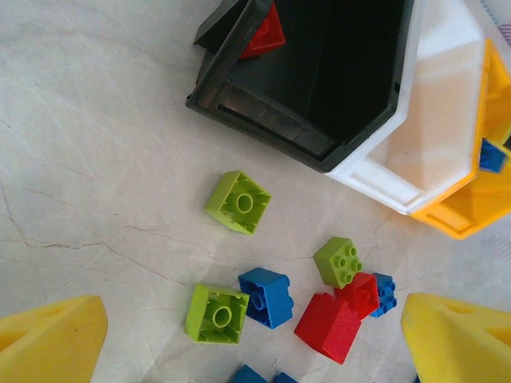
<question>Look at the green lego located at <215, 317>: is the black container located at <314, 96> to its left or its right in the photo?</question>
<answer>right</answer>
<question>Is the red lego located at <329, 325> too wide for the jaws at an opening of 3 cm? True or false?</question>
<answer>true</answer>
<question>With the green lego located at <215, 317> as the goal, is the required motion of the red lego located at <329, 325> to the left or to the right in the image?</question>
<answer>left</answer>
